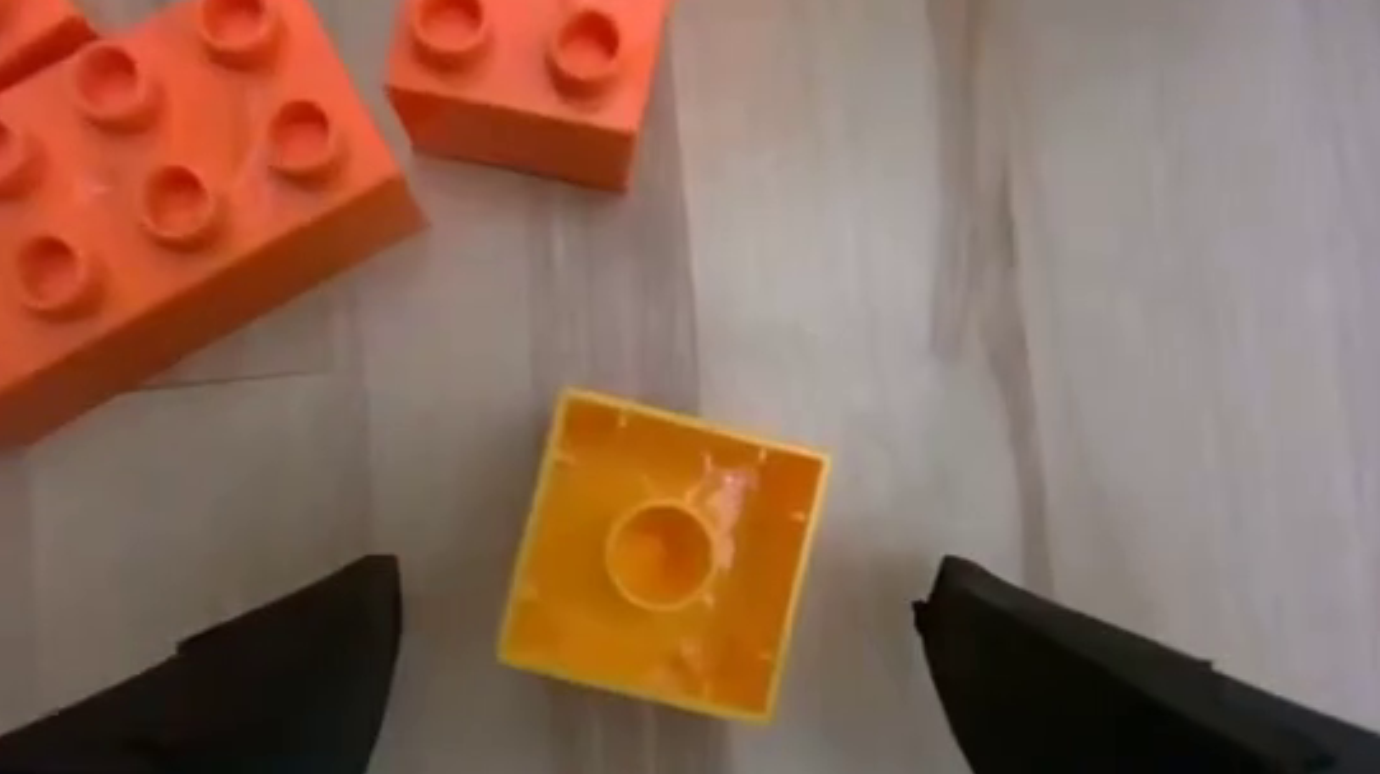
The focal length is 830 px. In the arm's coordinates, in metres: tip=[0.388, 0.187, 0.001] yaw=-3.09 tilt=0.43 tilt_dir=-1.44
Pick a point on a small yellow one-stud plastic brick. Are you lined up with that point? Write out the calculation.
Small yellow one-stud plastic brick: at (663, 556)
Going straight down, the gripper lands at: (670, 585)
Gap right in the picture ≈ -0.002 m
Gap up in the picture ≈ 0.005 m
Picture right, in the arm's axes = (cos(yaw), sin(yaw)) = (cos(-3.09), sin(-3.09)) = (-0.999, -0.052)
Picture up, in the arm's axes = (-sin(yaw), cos(yaw)) = (0.052, -0.999)
Move = gap right × picture right + gap up × picture up = -0.002 × (-0.999, -0.052) + 0.005 × (0.052, -0.999) = (0.002, -0.005) m
Target = tip + move = (0.388, 0.187) + (0.002, -0.005) = (0.390, 0.182) m
Distance to move = √(0.002² + (-0.005)²) = 0.005 m
Lined up (within 0.02 m)? 0.005 < 0.02, so yes
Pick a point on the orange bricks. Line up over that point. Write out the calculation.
Orange bricks: at (108, 197)
Going straight down, the gripper lands at: (670, 585)
Gap right in the picture ≈ -0.066 m
Gap up in the picture ≈ 0.045 m
Picture right, in the arm's axes = (cos(yaw), sin(yaw)) = (cos(-3.09), sin(-3.09)) = (-0.999, -0.052)
Picture up, in the arm's axes = (-sin(yaw), cos(yaw)) = (0.052, -0.999)
Move = gap right × picture right + gap up × picture up = -0.066 × (-0.999, -0.052) + 0.045 × (0.052, -0.999) = (0.068, -0.042) m
Target = tip + move = (0.388, 0.187) + (0.068, -0.042) = (0.456, 0.145) m
Distance to move = √(0.068² + (-0.042)²) = 0.080 m
Lined up before moving (within 0.02 m)? 0.080 ≥ 0.02, so no
